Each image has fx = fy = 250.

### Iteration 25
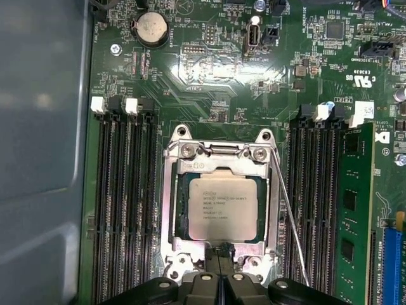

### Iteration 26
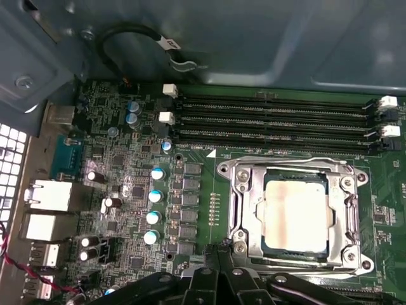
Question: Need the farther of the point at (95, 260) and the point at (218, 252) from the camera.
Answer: point at (95, 260)

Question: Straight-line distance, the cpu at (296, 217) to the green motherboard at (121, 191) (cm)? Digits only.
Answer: 11.9

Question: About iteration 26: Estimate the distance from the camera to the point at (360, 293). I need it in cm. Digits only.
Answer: 15.5

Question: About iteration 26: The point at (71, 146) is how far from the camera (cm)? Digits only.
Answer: 17.9

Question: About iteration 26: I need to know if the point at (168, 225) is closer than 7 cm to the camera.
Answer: Nope

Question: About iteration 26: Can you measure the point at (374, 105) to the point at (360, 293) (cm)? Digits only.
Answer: 12.3

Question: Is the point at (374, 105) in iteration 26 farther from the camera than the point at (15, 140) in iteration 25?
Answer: Yep

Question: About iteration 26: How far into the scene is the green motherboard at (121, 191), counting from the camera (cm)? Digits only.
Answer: 17.6

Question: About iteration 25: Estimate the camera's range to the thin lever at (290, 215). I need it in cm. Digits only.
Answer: 16.6

